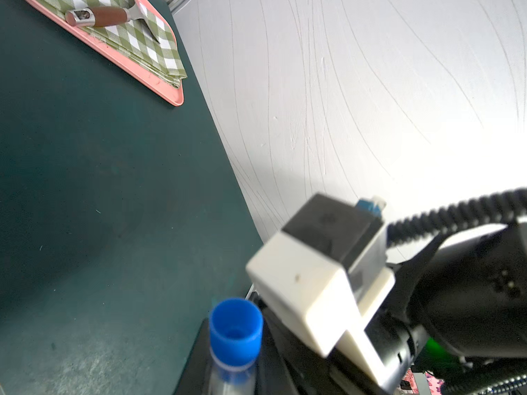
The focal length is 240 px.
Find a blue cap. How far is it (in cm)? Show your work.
Position in the image: (235, 320)
Endpoints: (209, 332), (261, 332)
Span in pixels = 261 - 209 = 52 px
Actual span ≈ 1.4 cm
Distance = focal length × actual span / span in pixels = 240 × 1.4 / 52 = 6.5 cm
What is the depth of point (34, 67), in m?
0.278
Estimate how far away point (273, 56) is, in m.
0.591
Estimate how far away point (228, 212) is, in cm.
57.5
